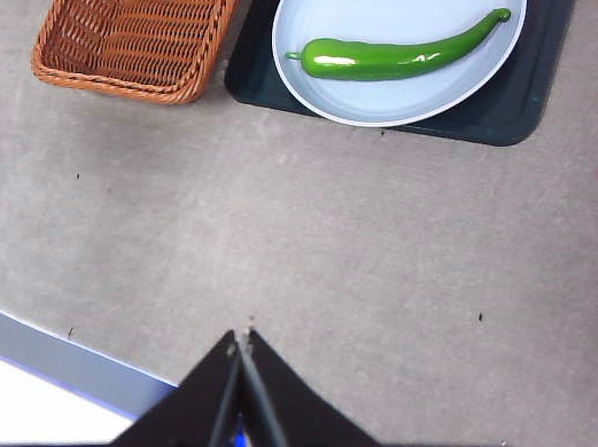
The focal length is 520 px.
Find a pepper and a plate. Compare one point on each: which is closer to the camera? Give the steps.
Pepper: pixel (395, 57), depth ≈ 40.9 cm
Plate: pixel (324, 17), depth ≈ 46.4 cm
Comparison: 40.9 < 46.4
Closer: pepper
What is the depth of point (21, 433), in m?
0.469
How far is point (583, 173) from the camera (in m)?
0.373
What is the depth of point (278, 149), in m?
0.461
